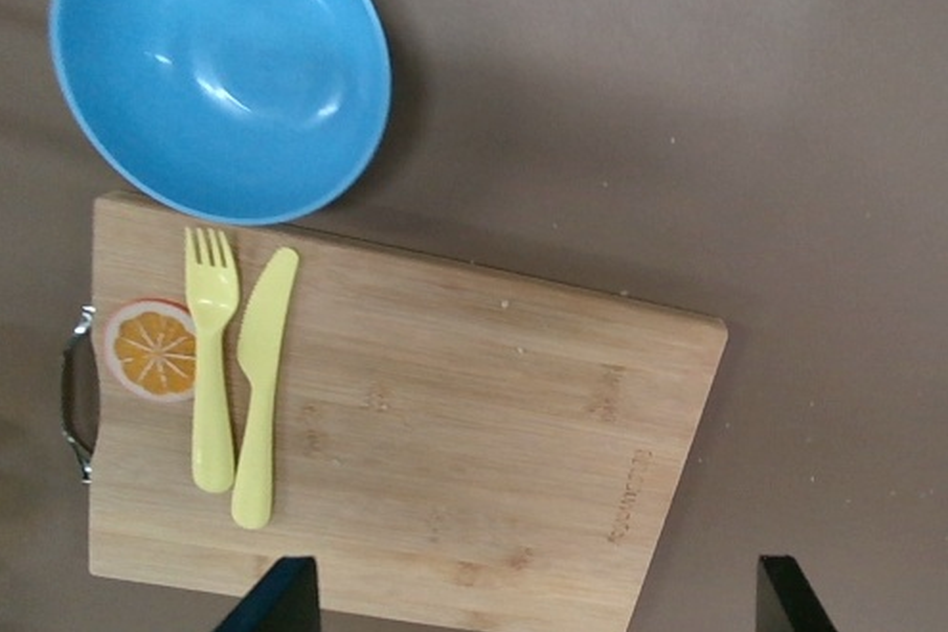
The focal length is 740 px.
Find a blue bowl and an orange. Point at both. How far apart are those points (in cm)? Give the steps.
Blue bowl: pixel (221, 52), depth ≈ 33.6 cm
Orange: pixel (148, 336), depth ≈ 38.2 cm
Difference in the image plane ≈ 14.5 cm
Depth difference = 38.2 − 33.6 = 4.6 cm
Straight-line distance = √(difference in the image plane² + depth difference²) = √(14.5² + 4.6²) = 15.2 cm
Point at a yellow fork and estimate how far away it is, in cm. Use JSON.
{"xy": [211, 282], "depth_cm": 37.2}
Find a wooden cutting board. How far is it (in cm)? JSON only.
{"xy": [485, 431], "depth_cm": 41.7}
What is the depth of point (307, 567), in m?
0.146
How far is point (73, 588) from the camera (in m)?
0.454
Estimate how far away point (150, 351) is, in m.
0.384
